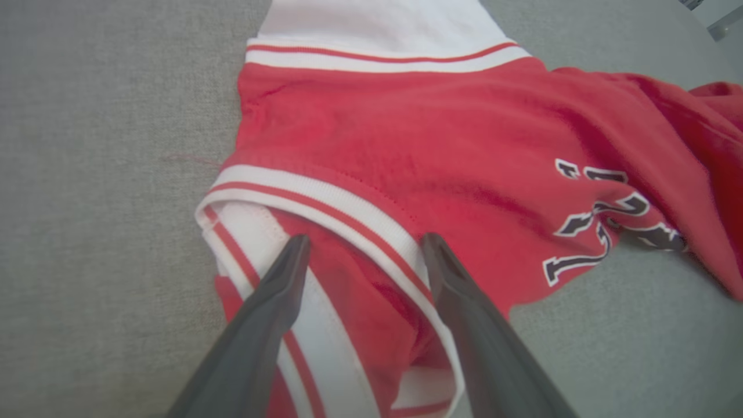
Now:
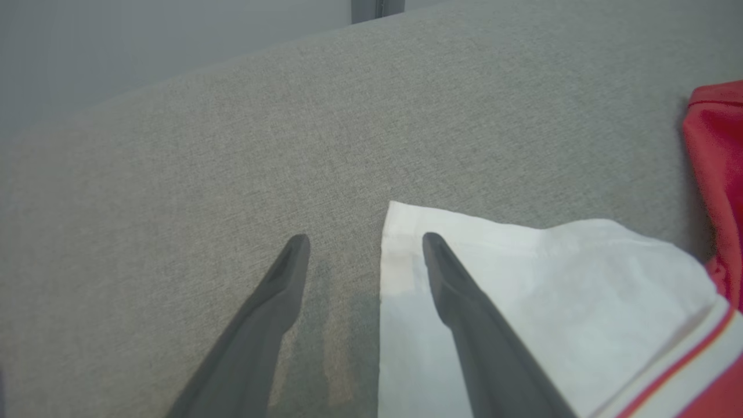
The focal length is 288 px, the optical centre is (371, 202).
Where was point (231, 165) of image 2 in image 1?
out of view
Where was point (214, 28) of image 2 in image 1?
out of view
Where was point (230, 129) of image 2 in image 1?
out of view
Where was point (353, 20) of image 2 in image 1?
out of view
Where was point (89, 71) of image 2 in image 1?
out of view
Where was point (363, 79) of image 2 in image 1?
out of view
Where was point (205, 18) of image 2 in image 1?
out of view
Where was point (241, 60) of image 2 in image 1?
out of view
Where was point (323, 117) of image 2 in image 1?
out of view
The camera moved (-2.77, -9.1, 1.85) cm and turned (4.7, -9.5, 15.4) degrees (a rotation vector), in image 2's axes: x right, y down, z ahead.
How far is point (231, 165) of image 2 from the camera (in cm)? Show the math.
Match in image 1: out of view, so can't triangulate
Estimated depth: about 17.1 cm
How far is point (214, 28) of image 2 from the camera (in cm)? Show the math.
Match in image 1: out of view, so can't triangulate
Estimated depth: about 45.0 cm
